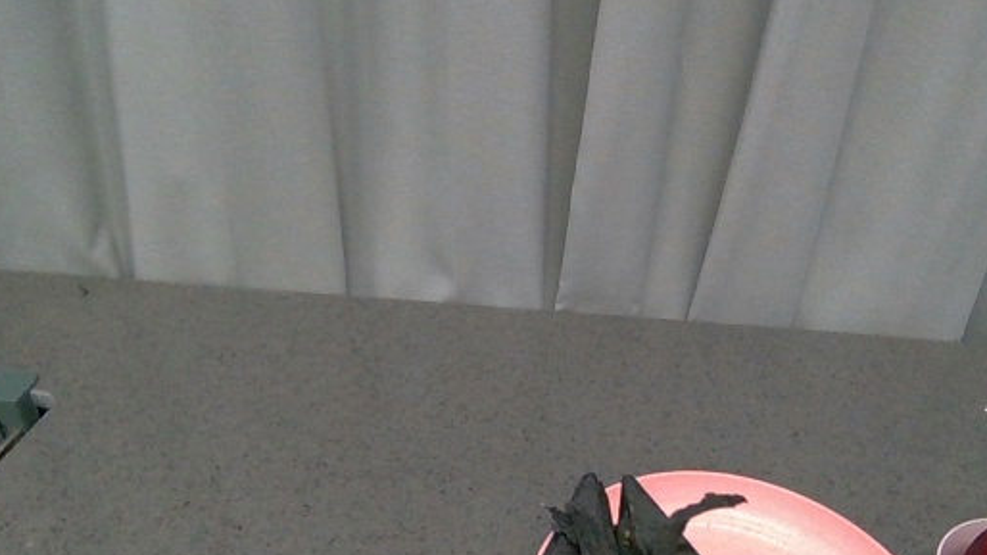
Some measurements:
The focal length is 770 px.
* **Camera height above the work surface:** 36cm
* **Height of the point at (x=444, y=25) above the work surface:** 25cm
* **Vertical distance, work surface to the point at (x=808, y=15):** 28cm
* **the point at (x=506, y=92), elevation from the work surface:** 20cm
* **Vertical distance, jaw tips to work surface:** 29cm
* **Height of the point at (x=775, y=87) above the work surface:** 22cm
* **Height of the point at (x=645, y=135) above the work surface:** 18cm
